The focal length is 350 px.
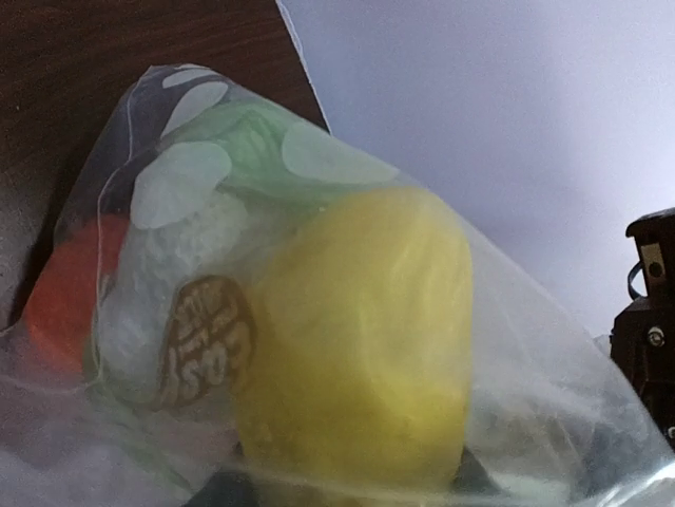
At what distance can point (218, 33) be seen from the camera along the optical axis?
0.294m

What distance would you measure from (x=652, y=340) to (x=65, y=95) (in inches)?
13.02

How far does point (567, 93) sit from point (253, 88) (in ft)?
1.290

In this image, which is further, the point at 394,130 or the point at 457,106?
the point at 394,130

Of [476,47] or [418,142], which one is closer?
[476,47]

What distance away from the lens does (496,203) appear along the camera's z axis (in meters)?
0.515

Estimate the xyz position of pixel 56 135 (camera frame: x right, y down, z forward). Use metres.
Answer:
(-0.189, -0.084, 0.167)

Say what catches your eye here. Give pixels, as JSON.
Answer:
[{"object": "zip-top bag", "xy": [548, 350]}, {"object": "yellow toy fruit", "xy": [358, 337]}]

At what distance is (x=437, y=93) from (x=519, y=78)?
0.115m

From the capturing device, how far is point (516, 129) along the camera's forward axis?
1.413 ft

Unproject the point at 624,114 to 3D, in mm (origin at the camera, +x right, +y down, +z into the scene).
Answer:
(376, -202, 348)

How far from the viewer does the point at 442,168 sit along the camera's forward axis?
0.502 meters

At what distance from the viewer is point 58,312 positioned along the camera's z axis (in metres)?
0.115

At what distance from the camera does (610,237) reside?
1.548 ft

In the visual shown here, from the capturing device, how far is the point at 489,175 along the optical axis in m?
0.488

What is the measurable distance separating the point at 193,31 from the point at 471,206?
453 millimetres

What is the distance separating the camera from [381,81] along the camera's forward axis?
1.479ft

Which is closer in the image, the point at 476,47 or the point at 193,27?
the point at 193,27
